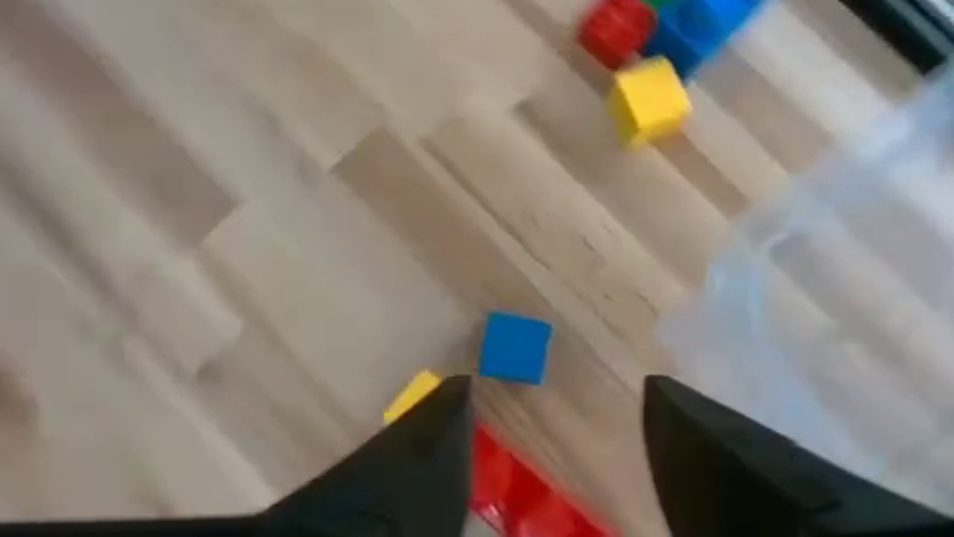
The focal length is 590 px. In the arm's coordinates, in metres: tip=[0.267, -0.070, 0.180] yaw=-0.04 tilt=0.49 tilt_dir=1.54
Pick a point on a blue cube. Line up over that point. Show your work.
Blue cube: pixel (518, 336)
Spot straight below the gripper: (534, 385)
Error right in the image ≈ -0.008 m
Error up in the image ≈ 0.023 m
Image right, in the arm's axes = (cos(yaw), sin(yaw)) = (cos(-0.04), sin(-0.04)) = (0.999, -0.040)
Image up, in the arm's axes = (-sin(yaw), cos(yaw)) = (0.040, 0.999)
Move = error right · image right + error up · image up = -0.008 · (0.999, -0.040) + 0.023 · (0.040, 0.999) = (-0.007, 0.023) m
Goal = tip + move = (0.267, -0.070) + (-0.007, 0.023) = (0.260, -0.047) m
Length of the move = √((-0.007)² + 0.023²) = 0.024 m
Lined up already (within 0.02 m)? 0.024 ≥ 0.02, so no
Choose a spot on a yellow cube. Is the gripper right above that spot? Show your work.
Yellow cube: pixel (650, 105)
Spot straight below the gripper: (534, 385)
Error right in the image ≈ 0.058 m
Error up in the image ≈ 0.138 m
Image right, in the arm's axes = (cos(yaw), sin(yaw)) = (cos(-0.04), sin(-0.04)) = (0.999, -0.040)
Image up, in the arm's axes = (-sin(yaw), cos(yaw)) = (0.040, 0.999)
Move = error right · image right + error up · image up = 0.058 · (0.999, -0.040) + 0.138 · (0.040, 0.999) = (0.063, 0.136) m
Goal = tip + move = (0.267, -0.070) + (0.063, 0.136) = (0.330, 0.066) m
Length of the move = √(0.063² + 0.136²) = 0.150 m
Lined up (within 0.02 m)? 0.150 ≥ 0.02, so no
